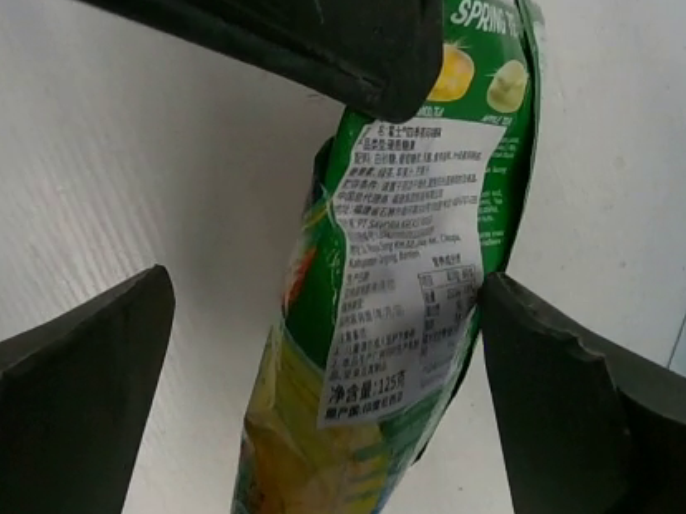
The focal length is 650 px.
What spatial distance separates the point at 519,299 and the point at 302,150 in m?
0.123

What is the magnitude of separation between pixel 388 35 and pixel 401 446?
88 mm

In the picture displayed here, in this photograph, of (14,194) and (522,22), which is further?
(14,194)

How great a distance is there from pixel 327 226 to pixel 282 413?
0.038 metres

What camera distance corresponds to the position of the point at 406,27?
90 mm

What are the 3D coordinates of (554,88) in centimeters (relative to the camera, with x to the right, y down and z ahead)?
(8.0, -6.4, 24.0)

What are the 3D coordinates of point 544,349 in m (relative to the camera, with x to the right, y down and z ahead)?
(0.032, 0.014, 0.103)

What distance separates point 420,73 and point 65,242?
0.541 feet

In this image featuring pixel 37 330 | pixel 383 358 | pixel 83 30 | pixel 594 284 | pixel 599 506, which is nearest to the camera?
pixel 599 506

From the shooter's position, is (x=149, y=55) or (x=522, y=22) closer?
(x=522, y=22)

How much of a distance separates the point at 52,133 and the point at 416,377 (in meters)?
0.152

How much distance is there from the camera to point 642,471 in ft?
0.229

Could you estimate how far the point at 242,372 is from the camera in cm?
24.0

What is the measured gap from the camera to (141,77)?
0.216 metres

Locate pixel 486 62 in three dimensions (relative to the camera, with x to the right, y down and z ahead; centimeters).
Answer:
(2.7, -3.7, 12.1)

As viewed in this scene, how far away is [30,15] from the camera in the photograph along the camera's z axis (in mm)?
207

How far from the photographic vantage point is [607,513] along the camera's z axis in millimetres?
79

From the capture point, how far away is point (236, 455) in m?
0.245

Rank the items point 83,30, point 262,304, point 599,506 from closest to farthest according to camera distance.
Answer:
point 599,506
point 83,30
point 262,304

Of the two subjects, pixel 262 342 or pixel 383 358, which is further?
pixel 262 342

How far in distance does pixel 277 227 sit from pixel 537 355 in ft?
0.460

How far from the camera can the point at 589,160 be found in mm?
248

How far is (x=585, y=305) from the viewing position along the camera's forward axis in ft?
0.848
